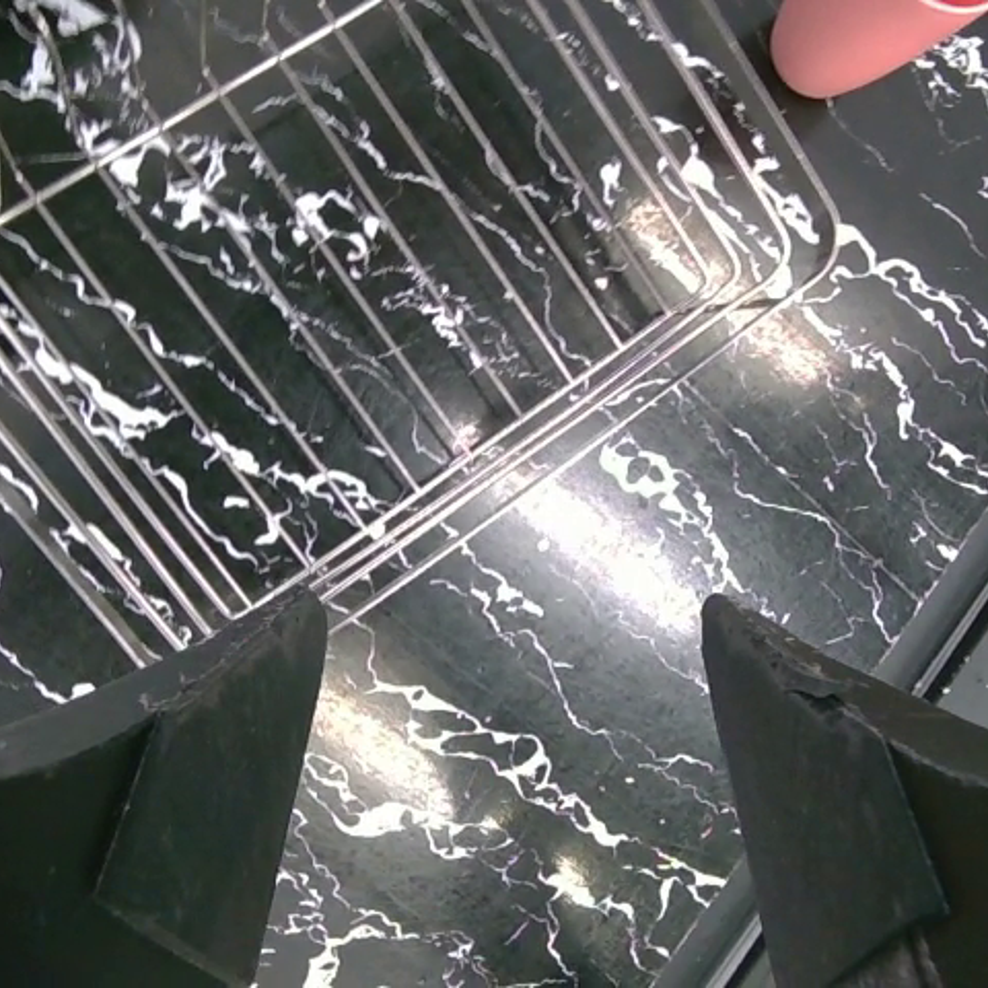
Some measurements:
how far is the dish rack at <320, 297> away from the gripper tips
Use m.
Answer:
approx 0.278 m
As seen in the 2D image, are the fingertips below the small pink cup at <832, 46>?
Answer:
Yes.
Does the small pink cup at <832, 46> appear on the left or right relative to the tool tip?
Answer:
Hmm, right.
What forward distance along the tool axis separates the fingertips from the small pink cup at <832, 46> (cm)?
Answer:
That'd be 33.0 cm.
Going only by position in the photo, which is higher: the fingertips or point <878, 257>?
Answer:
Point <878, 257> is higher in the photo.
